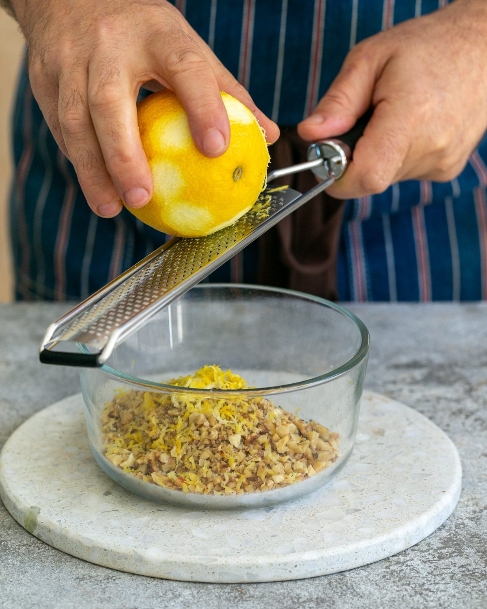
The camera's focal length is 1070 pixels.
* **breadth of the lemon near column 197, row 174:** 76 mm
